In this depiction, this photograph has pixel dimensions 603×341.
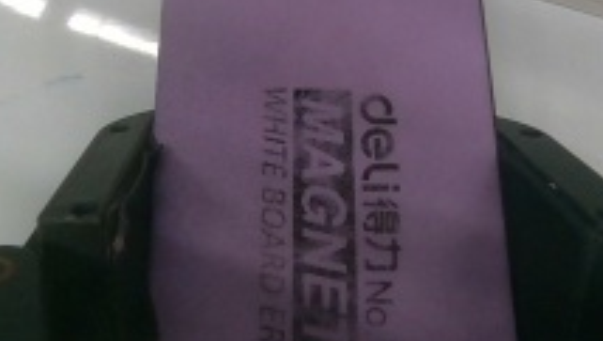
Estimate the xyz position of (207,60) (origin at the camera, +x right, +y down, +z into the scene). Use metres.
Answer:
(-0.013, -0.015, 0.083)

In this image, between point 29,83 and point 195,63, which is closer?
point 195,63

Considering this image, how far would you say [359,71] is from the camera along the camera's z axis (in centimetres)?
8.3

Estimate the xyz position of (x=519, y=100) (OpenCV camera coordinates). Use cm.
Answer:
(4.3, -1.4, 12.4)

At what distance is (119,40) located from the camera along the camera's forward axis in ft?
0.397

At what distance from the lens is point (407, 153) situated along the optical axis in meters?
0.081

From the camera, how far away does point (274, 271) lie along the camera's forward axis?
0.078m

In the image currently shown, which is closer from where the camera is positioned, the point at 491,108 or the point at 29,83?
the point at 491,108

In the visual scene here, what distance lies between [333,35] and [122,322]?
46 mm

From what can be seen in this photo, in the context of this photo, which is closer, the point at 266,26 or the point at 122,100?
the point at 266,26

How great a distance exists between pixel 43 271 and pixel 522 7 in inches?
4.22

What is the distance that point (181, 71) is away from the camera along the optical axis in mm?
83

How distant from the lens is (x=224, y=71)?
0.272 feet

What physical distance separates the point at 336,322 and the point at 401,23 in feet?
0.133

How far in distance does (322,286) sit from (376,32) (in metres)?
0.035

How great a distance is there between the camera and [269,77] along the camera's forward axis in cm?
8.3

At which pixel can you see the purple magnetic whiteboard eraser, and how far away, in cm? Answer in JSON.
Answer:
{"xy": [328, 173], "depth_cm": 8.0}

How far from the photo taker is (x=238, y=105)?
3.22 inches
